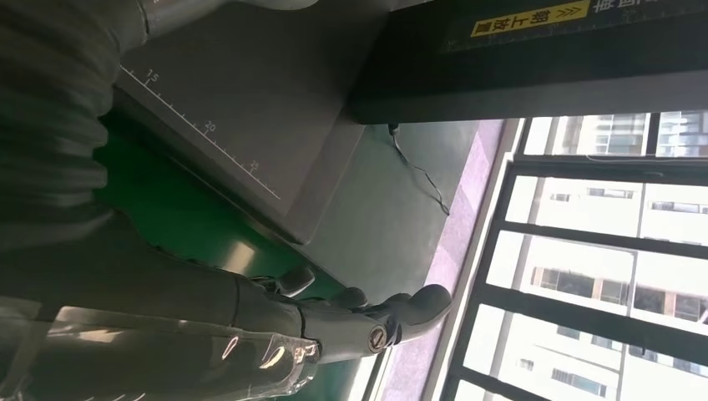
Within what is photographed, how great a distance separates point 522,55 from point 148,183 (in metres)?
0.332

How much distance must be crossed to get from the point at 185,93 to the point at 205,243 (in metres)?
0.156

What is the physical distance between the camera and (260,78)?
0.298m

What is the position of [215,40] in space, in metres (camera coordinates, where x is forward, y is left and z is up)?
(0.264, 0.101, 0.122)

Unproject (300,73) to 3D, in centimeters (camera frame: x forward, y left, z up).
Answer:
(33.2, 4.8, 12.2)

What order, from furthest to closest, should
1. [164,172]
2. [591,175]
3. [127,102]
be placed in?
[591,175] > [164,172] > [127,102]

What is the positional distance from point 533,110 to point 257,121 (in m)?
0.231

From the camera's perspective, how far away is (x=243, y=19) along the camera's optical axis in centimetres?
27.9

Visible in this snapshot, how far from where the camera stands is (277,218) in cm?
33.3

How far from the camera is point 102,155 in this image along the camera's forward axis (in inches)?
10.77

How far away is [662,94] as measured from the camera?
0.247 meters

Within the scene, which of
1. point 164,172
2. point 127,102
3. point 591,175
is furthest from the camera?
point 591,175

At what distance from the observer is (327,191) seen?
381 millimetres

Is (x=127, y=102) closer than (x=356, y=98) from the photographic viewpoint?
Yes

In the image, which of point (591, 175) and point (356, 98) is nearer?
point (356, 98)

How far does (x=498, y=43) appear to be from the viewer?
0.317 meters

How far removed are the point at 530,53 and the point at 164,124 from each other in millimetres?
289

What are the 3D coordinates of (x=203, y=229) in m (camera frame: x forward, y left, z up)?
(0.349, 0.145, -0.023)

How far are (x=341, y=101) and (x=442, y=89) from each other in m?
0.110

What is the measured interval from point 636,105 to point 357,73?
0.830 ft

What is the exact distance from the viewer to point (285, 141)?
1.075ft

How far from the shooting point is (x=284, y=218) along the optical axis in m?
0.338
